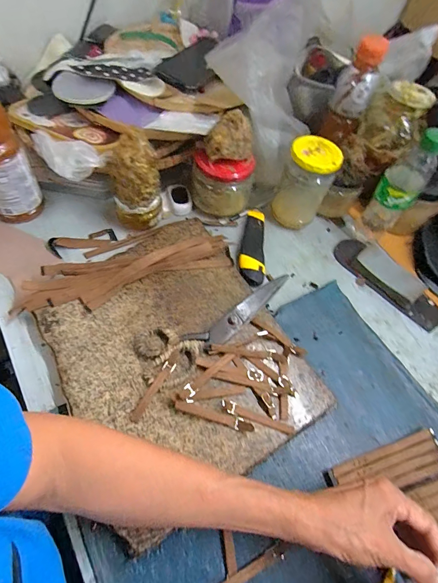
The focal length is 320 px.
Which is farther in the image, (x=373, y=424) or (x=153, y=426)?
(x=373, y=424)

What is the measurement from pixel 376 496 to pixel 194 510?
15.6 cm

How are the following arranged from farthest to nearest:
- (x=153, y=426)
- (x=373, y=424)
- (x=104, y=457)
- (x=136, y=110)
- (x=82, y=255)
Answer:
(x=136, y=110)
(x=82, y=255)
(x=373, y=424)
(x=153, y=426)
(x=104, y=457)

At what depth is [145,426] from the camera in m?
0.33

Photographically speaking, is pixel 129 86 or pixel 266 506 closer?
pixel 266 506

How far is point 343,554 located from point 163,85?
60.2 cm

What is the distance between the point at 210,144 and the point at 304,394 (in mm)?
351

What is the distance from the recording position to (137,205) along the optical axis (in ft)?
1.46

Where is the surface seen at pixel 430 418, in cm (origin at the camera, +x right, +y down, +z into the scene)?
(25.6, 15.5, 38.4)

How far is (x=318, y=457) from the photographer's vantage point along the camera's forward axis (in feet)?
1.17

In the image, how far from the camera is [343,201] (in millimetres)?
533

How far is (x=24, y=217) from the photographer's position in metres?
0.46

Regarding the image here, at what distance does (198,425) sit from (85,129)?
44.4 cm

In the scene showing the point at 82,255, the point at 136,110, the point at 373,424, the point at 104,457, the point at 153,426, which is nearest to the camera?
the point at 104,457

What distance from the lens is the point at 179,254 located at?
42.3 cm

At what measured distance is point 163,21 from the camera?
1.887 ft

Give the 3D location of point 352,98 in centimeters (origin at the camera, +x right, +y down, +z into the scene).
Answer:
(20.7, -29.9, 48.9)

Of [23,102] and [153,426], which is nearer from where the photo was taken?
[153,426]

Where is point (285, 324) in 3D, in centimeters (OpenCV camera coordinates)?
(9.2, 4.5, 43.7)

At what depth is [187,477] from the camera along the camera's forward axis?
0.26 metres

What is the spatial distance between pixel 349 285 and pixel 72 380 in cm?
40.0

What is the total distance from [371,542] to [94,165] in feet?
1.63

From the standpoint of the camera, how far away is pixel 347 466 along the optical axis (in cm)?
35.1
